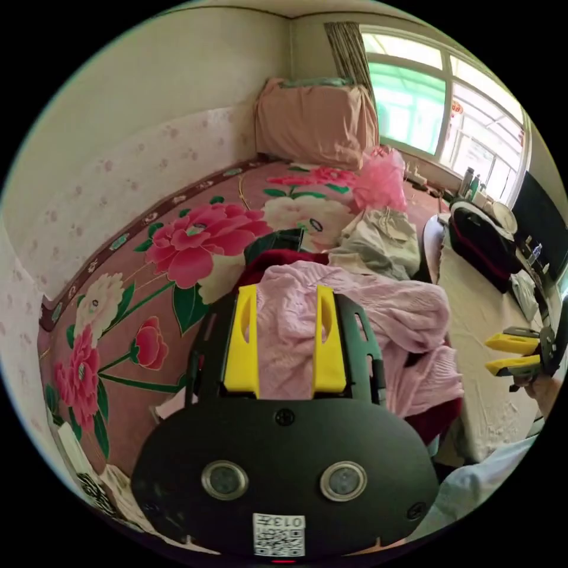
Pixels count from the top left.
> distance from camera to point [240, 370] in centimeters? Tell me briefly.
Maybe 6.7 cm.
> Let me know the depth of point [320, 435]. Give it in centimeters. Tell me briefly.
4.0 cm, roughly.
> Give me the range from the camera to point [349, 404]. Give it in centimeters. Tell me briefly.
Approximately 4.9 cm.
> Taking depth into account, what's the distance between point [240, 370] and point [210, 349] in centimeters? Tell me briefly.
~2.0 cm
